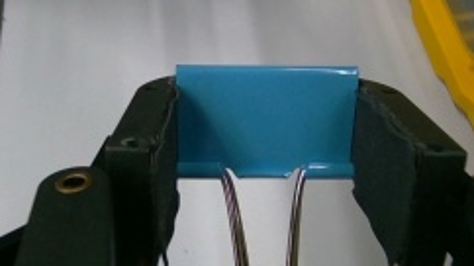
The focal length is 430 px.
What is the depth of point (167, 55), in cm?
32.2
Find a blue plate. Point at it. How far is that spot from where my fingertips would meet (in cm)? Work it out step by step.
Where the fingertips would meet: pixel (257, 103), depth ≈ 11.2 cm
Blue plate: pixel (263, 118), depth ≈ 8.8 cm
Forward = object depth − fingertip depth = 8.8 − 11.2 = -2.4 cm
Right of the fingertips ≈ -0.1 cm
Down from the fingertips ≈ 0.2 cm
Straight-line distance = √(forward² + right² + down²) = √((-2.4)² + (-0.1)² + 0.2²) = 2.4 cm
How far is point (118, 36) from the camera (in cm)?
33.6
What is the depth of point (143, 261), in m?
0.066
